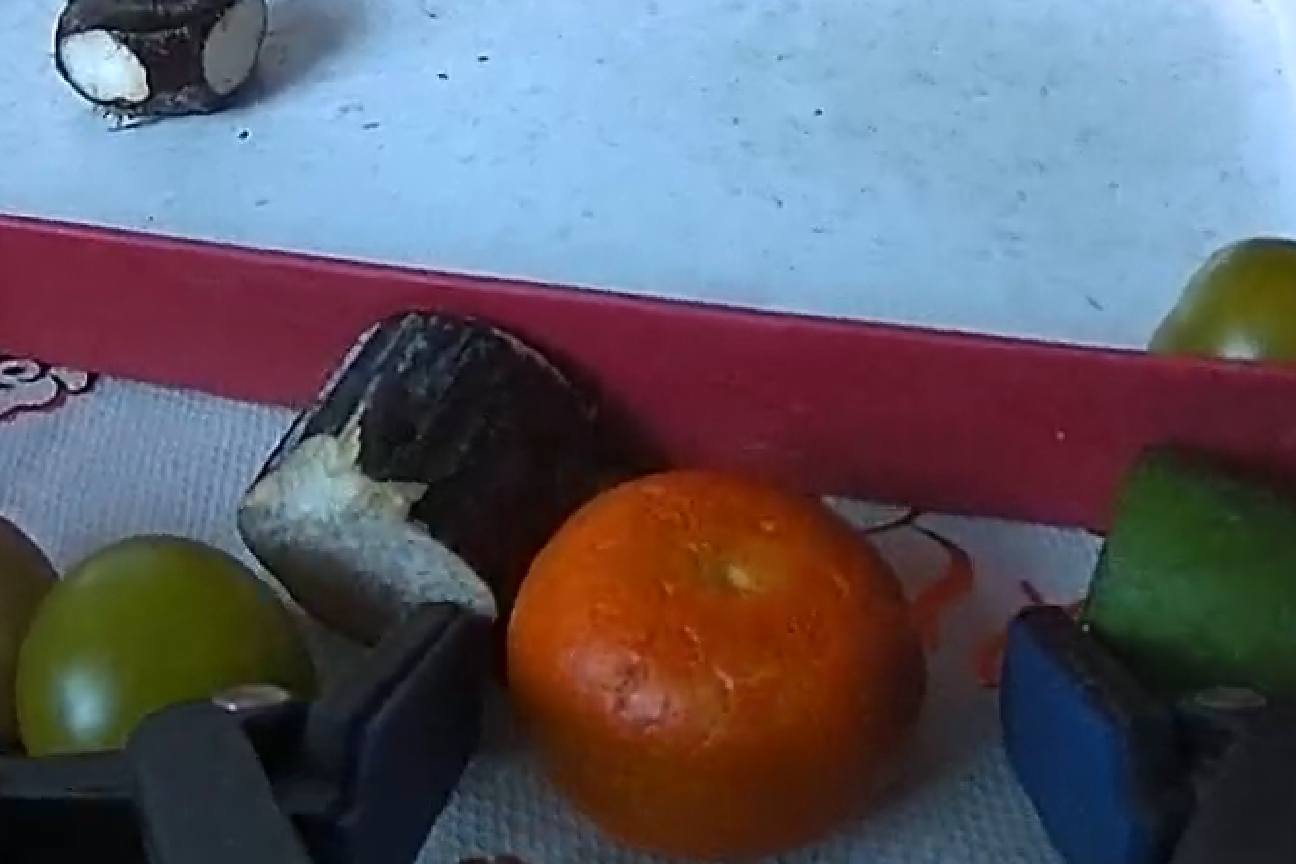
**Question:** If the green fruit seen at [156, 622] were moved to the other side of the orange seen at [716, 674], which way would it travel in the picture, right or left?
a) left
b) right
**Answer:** b

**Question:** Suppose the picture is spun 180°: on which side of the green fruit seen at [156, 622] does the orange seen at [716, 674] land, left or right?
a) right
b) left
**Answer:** b

